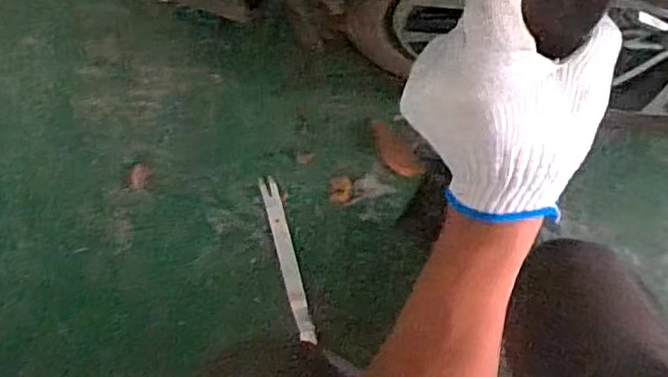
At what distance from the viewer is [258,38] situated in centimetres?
84.6

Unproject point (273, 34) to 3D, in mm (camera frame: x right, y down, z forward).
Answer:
(-78, -201, 839)

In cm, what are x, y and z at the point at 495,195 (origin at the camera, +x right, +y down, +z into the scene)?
(8.5, 0.4, 33.7)

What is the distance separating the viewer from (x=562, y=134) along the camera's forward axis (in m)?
0.320

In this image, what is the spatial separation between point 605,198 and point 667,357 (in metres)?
0.253

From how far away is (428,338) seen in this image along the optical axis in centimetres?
37.8

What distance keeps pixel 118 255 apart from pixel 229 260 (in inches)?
6.26

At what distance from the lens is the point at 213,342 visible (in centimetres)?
84.9

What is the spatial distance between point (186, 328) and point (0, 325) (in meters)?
0.273

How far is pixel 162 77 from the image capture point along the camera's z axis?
2.894 ft

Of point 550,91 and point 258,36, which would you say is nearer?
point 550,91

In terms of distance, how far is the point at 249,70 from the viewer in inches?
33.68

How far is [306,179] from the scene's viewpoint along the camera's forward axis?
0.849 meters

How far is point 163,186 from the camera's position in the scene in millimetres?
876

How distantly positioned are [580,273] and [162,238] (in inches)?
21.08

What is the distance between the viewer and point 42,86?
3.032 ft

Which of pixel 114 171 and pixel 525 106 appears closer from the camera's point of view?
pixel 525 106

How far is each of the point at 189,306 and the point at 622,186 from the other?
1.903ft

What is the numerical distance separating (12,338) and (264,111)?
481mm

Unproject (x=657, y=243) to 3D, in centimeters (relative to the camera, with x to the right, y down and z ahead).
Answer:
(40.2, 6.9, 79.9)
